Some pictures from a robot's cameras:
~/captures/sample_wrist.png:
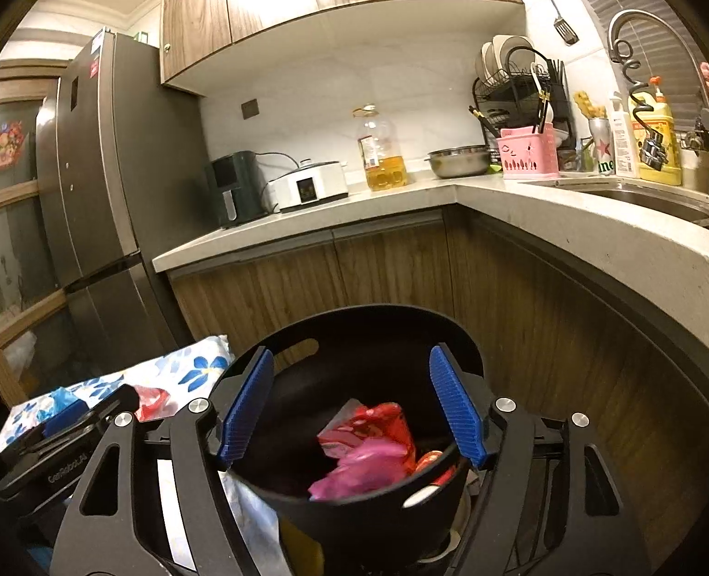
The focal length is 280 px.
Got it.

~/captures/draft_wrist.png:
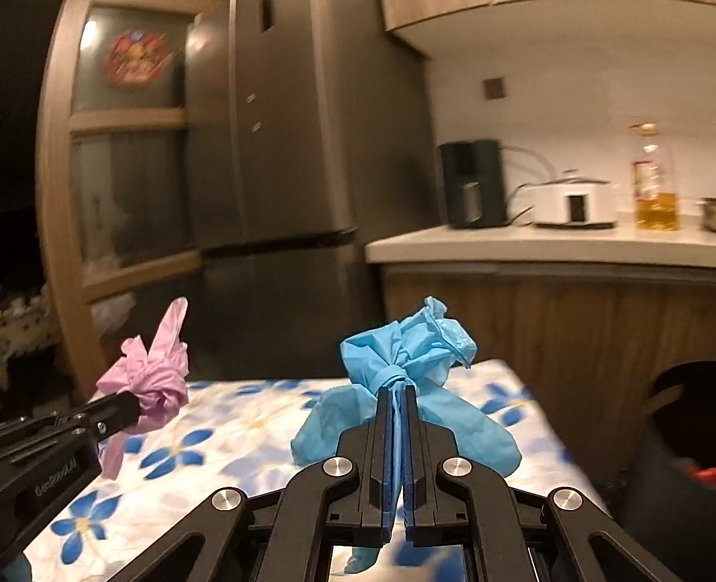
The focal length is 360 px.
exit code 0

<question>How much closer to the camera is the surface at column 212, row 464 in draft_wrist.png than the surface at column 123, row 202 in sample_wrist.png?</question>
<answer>31.7 cm</answer>
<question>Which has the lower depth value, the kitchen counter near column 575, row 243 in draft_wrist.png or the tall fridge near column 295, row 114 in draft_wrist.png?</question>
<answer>the kitchen counter</answer>
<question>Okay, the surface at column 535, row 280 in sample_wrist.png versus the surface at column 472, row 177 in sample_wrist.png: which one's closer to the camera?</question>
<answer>the surface at column 535, row 280 in sample_wrist.png</answer>
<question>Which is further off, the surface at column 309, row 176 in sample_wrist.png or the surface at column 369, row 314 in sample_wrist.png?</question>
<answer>the surface at column 309, row 176 in sample_wrist.png</answer>
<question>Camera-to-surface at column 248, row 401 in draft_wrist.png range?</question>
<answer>48.2 cm</answer>
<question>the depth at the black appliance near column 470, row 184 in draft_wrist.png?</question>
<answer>104.6 cm</answer>
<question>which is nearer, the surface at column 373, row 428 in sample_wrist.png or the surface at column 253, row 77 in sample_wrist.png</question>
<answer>the surface at column 373, row 428 in sample_wrist.png</answer>
